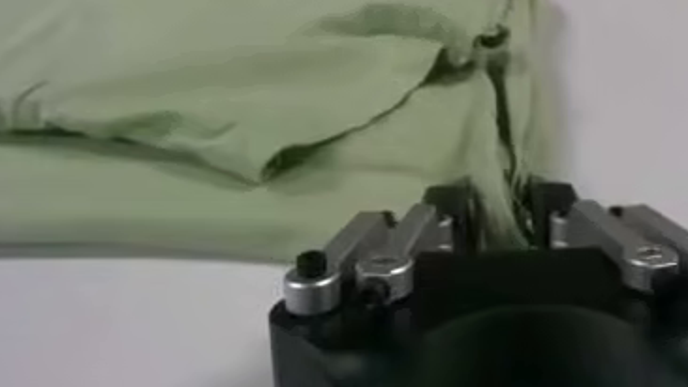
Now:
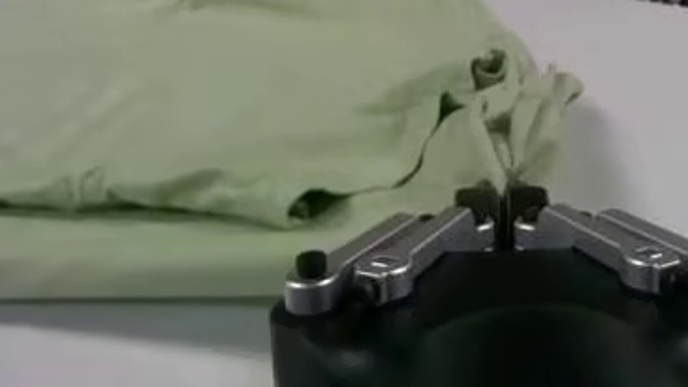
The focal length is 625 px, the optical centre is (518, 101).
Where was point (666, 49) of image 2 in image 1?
[675, 11]
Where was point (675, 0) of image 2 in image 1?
out of view
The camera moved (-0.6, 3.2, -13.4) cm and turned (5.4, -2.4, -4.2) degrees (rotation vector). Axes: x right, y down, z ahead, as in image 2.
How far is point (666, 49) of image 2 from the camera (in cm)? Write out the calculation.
In image 1: (675, 11)
Lens distortion: small
Without the rotation = (675, 11) rotated by (-5.4, 2.4, 4.2) degrees = (706, 82)
Disparity in x = 706 − 666 = 40 px
Pixels from centre = 706 − 518 = 188 px
Depth = (focal length × move right − pixels from centre × move ahead) / disparity = (625 × (-0.6) − 188 × (-13.4)) / 40 = (-375 − (-2519.2)) / 40 = 2144.2 / 40 = 53.6 cm
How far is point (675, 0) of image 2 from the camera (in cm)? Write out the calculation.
In image 1: out of view, so can't triangulate
Depth ≈ 149.1 cm
